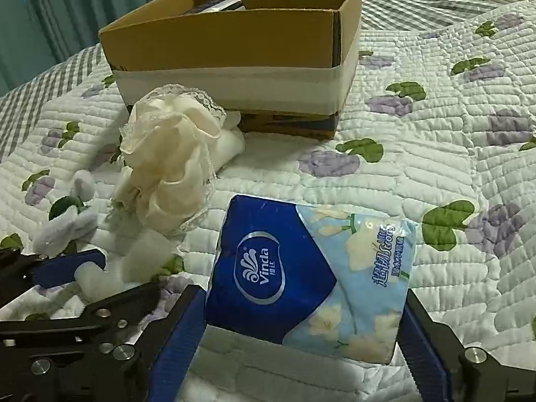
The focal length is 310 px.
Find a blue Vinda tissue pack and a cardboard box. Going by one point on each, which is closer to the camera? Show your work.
Blue Vinda tissue pack: pixel (310, 278), depth ~ 10.3 cm
Cardboard box: pixel (279, 61), depth ~ 20.4 cm
Compare the depths: 10.3 < 20.4
Closer to the camera: blue Vinda tissue pack
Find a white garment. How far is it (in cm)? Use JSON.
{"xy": [178, 137], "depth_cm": 16.4}
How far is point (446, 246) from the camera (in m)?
0.168
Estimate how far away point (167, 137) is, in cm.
16.2
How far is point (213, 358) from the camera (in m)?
0.135
